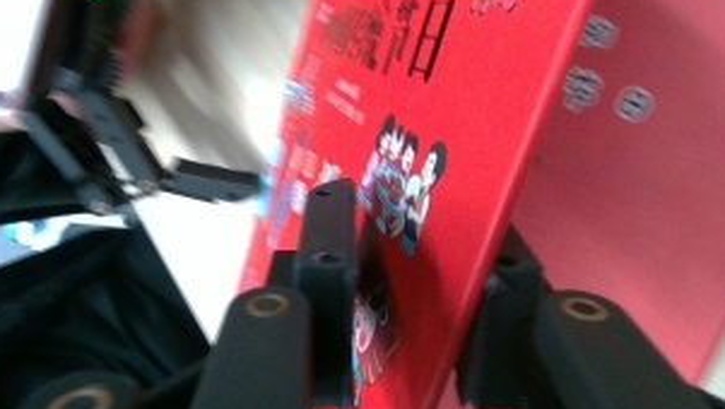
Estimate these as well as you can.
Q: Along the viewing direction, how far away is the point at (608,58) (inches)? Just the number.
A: 6.5
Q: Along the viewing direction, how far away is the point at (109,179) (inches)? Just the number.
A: 8.7
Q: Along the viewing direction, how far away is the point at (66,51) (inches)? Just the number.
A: 7.4
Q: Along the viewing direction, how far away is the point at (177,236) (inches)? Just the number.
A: 11.0
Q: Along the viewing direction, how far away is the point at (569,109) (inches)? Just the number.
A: 6.8
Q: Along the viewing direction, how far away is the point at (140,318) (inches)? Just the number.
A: 15.3
